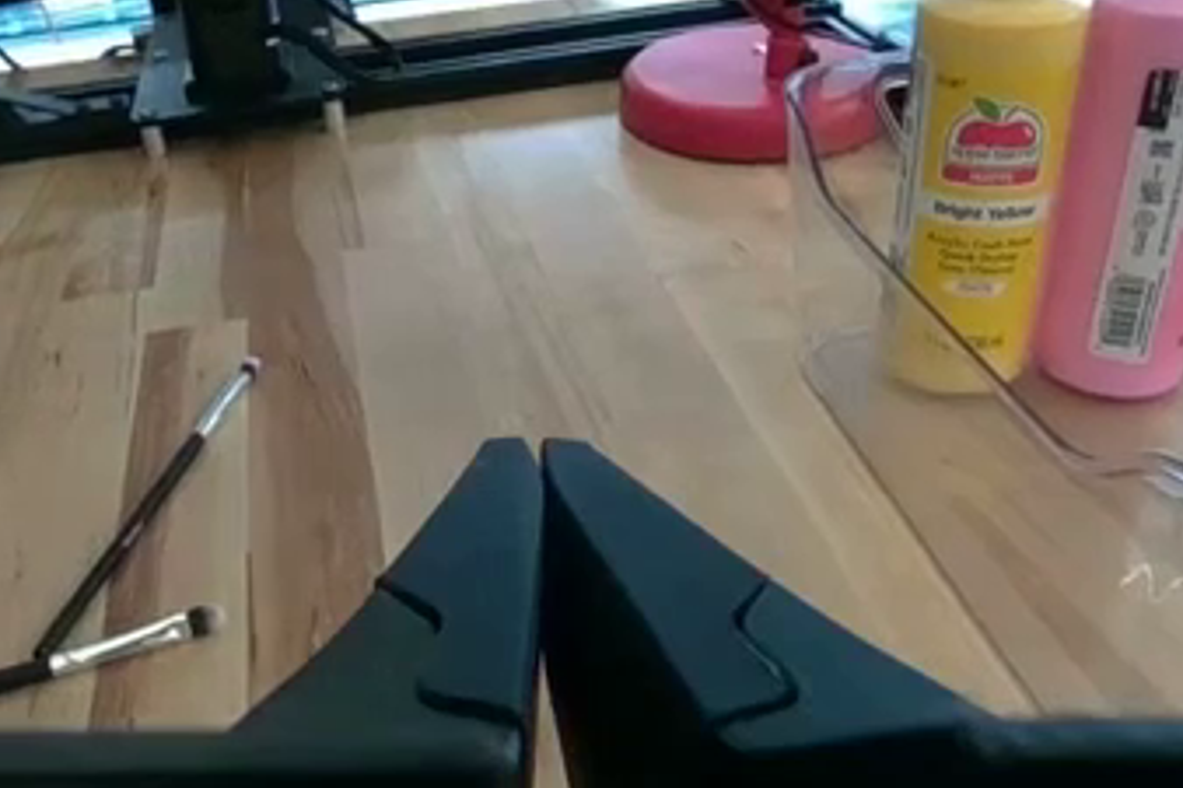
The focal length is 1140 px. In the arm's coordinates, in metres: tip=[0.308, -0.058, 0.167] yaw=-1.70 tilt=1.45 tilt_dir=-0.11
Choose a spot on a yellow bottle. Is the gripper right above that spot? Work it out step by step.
Yellow bottle: pixel (999, 22)
Where the gripper would land: below the image
Gap right in the image ≈ 0.151 m
Gap up in the image ≈ 0.246 m
Image right, in the arm's axes = (cos(yaw), sin(yaw)) = (cos(-1.70), sin(-1.70)) = (-0.129, -0.992)
Image up, in the arm's axes = (-sin(yaw), cos(yaw)) = (0.992, -0.129)
Move = gap right * image right + gap up * image up = 0.151 * (-0.129, -0.992) + 0.246 * (0.992, -0.129) = (0.225, -0.182) m
Target = tip + move = (0.308, -0.058) + (0.225, -0.182) = (0.533, -0.240) m
Distance to move = sqrt(0.225^2 + (-0.182)^2) = 0.289 m
Lined up (within 0.02 m)? 0.289 >= 0.02, so no
